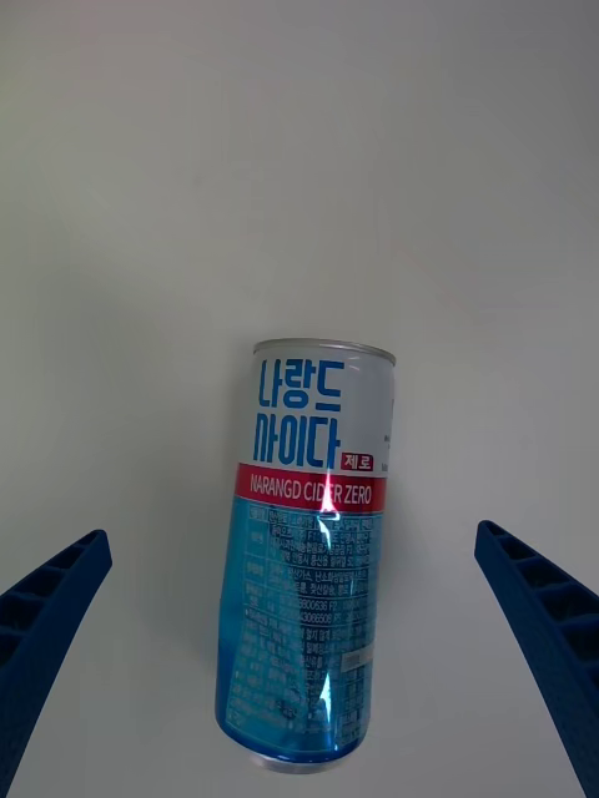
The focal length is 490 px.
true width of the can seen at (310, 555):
52 millimeters
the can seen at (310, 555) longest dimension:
129 millimeters
